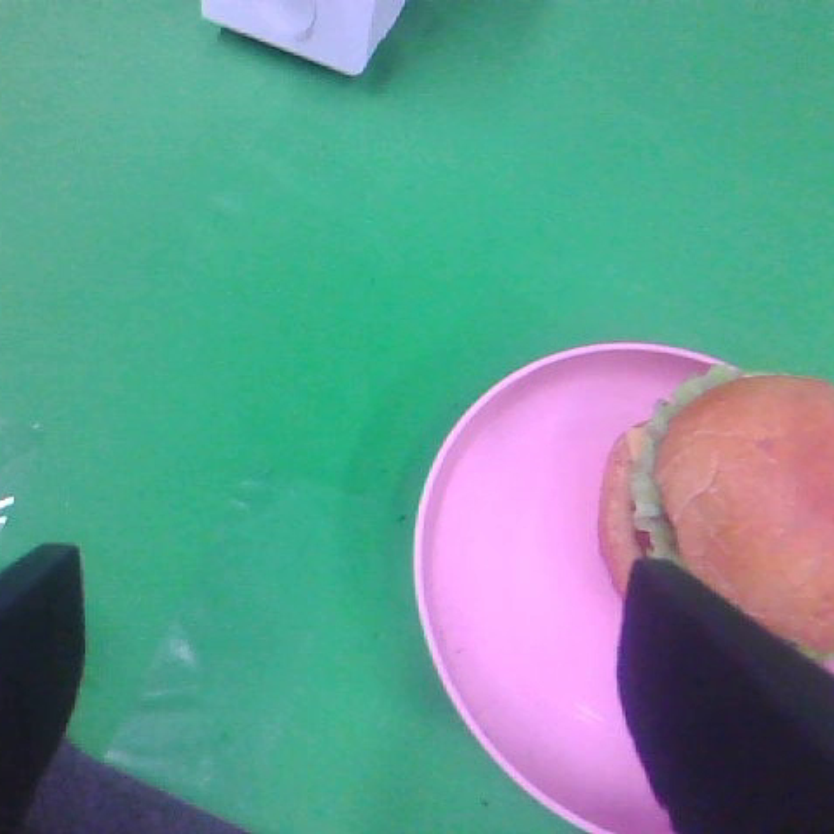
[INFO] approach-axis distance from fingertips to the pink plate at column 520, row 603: 20.5 cm
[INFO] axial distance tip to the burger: 16.3 cm
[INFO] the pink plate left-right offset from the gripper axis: 7.0 cm right
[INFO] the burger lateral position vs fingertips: 14.1 cm right
